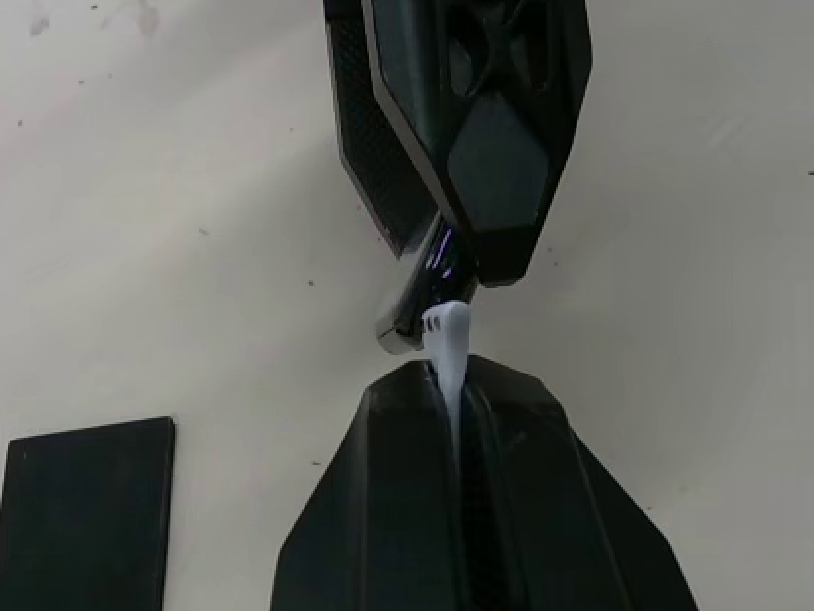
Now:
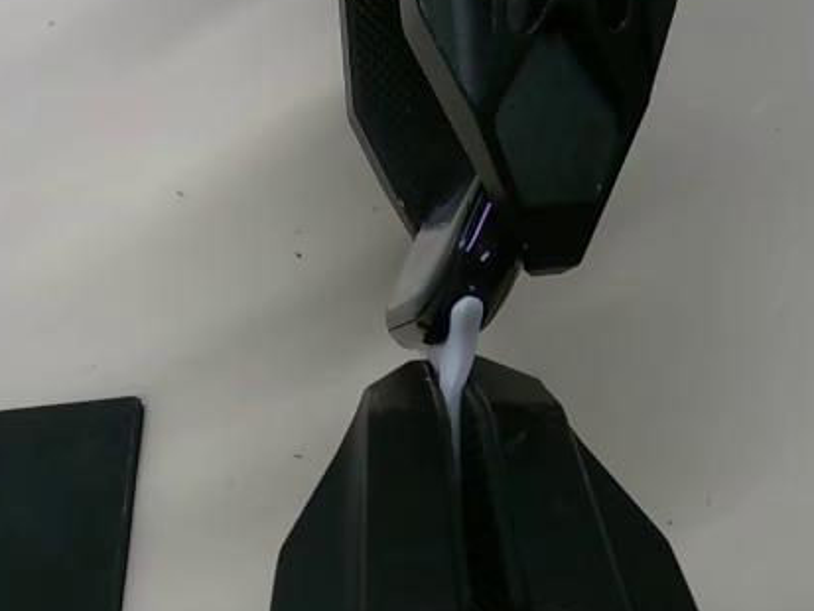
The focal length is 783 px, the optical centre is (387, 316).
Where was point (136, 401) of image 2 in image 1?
[169, 420]
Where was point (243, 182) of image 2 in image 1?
[259, 220]
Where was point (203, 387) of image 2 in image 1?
[229, 406]
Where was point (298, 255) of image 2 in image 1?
[310, 284]
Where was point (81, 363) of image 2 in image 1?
[118, 389]
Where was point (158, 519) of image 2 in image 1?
[192, 526]
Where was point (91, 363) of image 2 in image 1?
[127, 389]
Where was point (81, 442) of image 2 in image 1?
[121, 460]
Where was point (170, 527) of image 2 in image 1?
[203, 533]
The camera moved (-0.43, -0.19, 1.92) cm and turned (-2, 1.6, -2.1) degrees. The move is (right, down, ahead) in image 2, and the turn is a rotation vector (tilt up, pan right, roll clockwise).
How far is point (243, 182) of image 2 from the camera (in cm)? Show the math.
Match in image 1: (259, 220)
Lens distortion: small
With the camera's turn undone = (259, 220) rotated by (2, -1.6, 2.1) degrees = (240, 186)
Disparity in y = 186 − 182 = 4 px, too small to triangulate
Estimated depth ≈ 20.1 cm
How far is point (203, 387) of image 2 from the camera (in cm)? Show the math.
Match in image 1: (229, 406)
Lens distortion: small
With the camera's turn undone = (229, 406) rotated by (2, -1.6, 2.1) degrees = (204, 373)
Disparity in y = 373 − 387 = -14 px
Pixels from centre = 373 − 316 = 57 px
Depth = (focal length × move down − pixels from centre × move ahead) / disparity = (783 × (-0.19) − 57 × 1.92) / (-14) = (-148.77 − 109.44) / (-14) = -258.21 / (-14) = 18.4 cm
